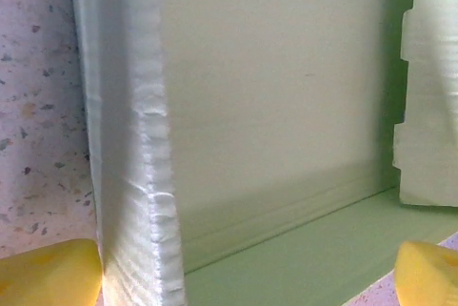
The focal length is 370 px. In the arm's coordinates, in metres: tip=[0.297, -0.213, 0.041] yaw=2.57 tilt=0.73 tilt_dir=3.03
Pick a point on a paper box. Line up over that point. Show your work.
Paper box: at (251, 210)
Spot straight below the gripper: (187, 220)
Offset right in the image ≈ 0.025 m
Offset up in the image ≈ -0.003 m
Image right, in the arm's axes = (cos(yaw), sin(yaw)) = (cos(2.57), sin(2.57)) = (-0.841, 0.541)
Image up, in the arm's axes = (-sin(yaw), cos(yaw)) = (-0.541, -0.841)
Move = offset right × image right + offset up × image up = 0.025 × (-0.841, 0.541) + (-0.003) × (-0.541, -0.841) = (-0.019, 0.016) m
New position = tip + move = (0.297, -0.213) + (-0.019, 0.016) = (0.278, -0.197) m
Distance to move = √((-0.019)² + 0.016²) = 0.025 m
Lined up to begin with (within 0.02 m)? 0.025 ≥ 0.02, so no
